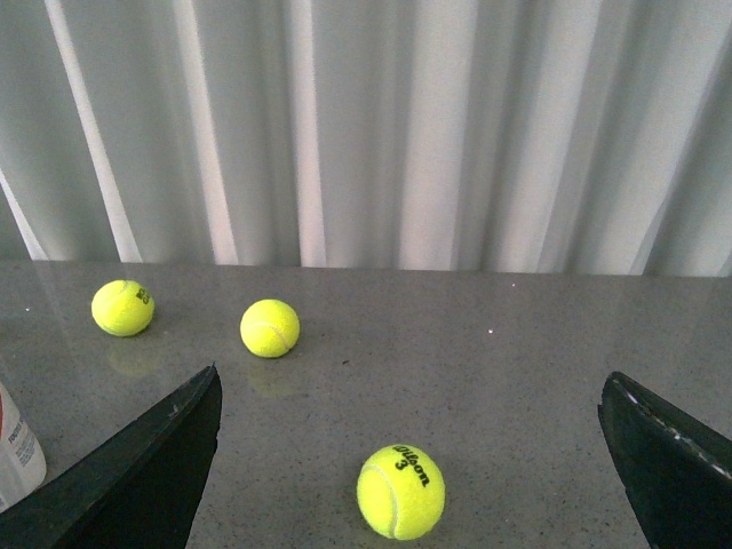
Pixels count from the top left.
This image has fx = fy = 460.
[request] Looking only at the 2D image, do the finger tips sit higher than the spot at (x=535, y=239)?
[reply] No
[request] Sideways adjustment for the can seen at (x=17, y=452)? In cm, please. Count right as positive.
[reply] -28.1
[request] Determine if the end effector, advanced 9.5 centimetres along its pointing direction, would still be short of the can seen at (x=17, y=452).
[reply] Yes
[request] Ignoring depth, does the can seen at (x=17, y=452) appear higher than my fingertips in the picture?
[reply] No
